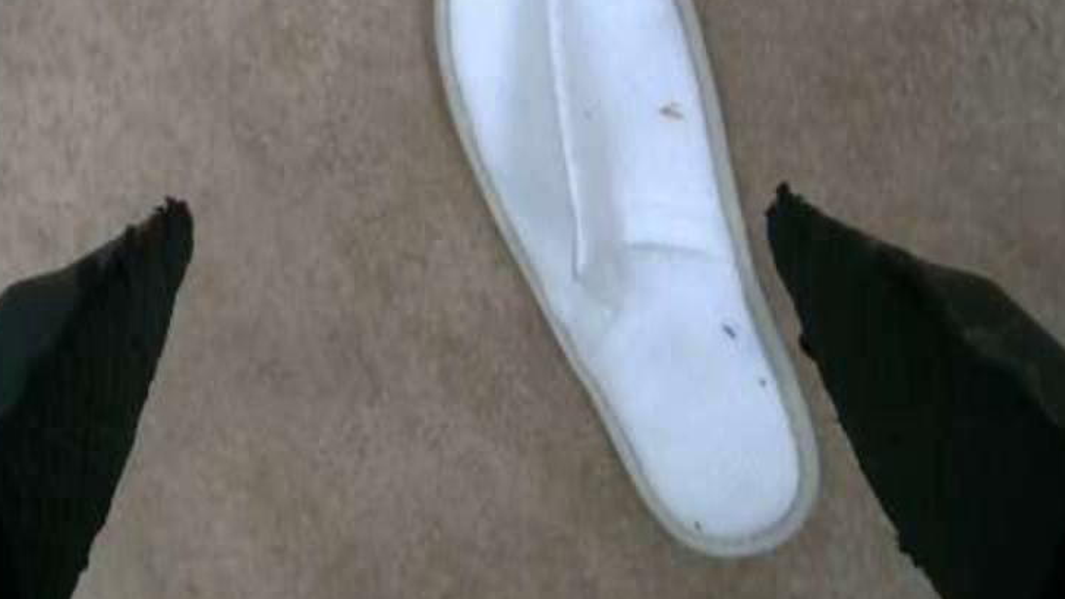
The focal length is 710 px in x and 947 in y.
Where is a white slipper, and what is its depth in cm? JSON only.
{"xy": [573, 62], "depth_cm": 28.3}
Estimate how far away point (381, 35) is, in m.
0.352
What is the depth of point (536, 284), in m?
0.344
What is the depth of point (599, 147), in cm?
29.2
